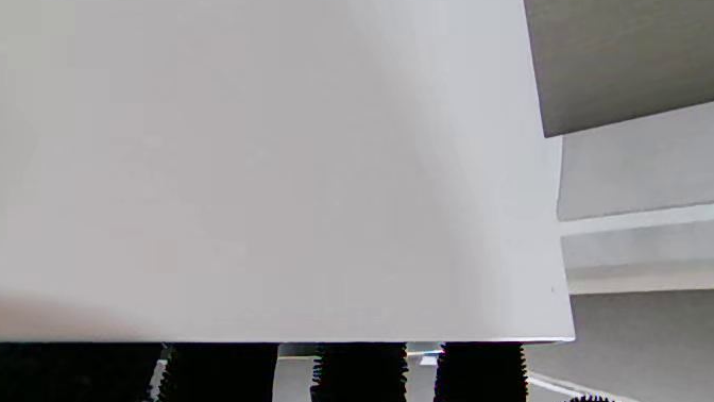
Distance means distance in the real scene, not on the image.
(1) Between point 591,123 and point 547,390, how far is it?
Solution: approximately 16.0 cm
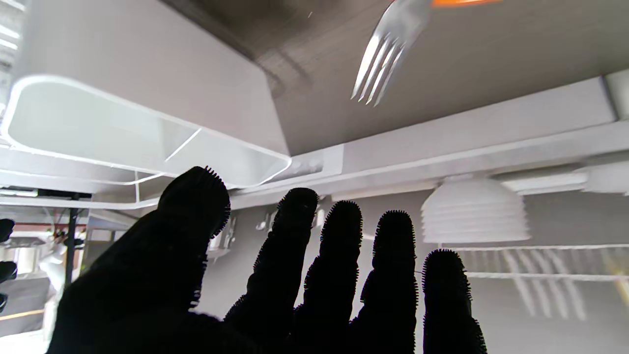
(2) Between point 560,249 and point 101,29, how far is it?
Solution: approximately 39.8 cm
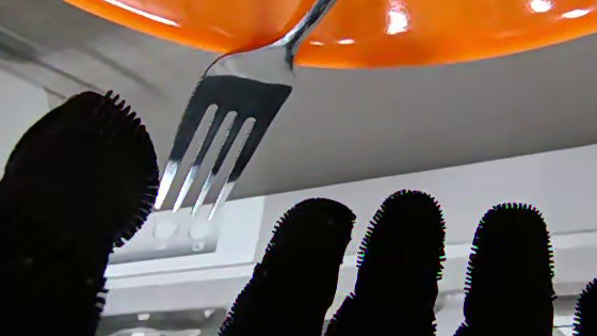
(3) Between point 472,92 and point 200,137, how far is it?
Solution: approximately 17.9 cm
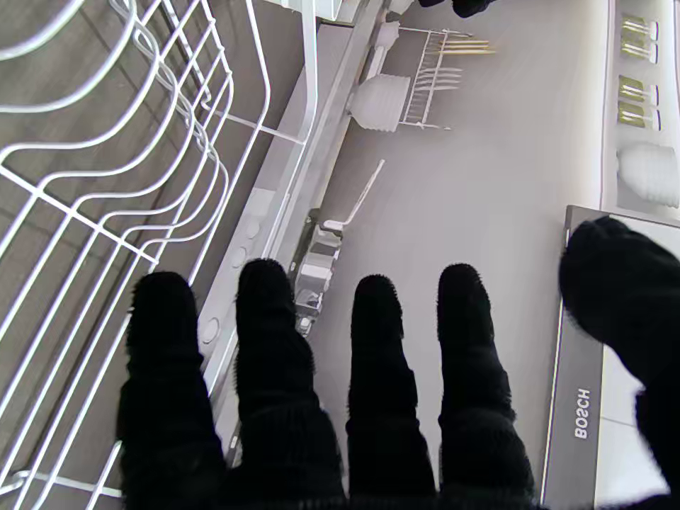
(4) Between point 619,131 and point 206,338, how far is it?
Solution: approximately 59.9 cm
